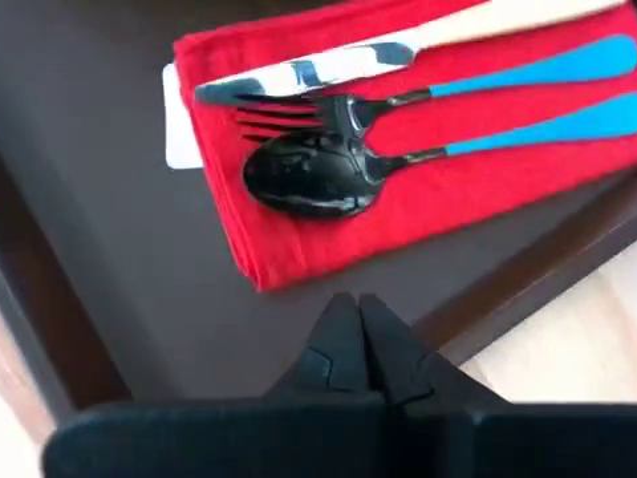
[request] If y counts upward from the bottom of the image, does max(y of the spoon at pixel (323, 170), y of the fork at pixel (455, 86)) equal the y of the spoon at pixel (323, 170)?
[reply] No.
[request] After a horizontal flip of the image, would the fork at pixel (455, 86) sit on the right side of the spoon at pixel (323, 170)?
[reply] No.
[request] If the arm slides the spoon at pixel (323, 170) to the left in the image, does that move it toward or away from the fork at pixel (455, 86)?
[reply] Away from.
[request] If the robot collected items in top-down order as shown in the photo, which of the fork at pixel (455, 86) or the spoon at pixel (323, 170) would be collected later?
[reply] The spoon.
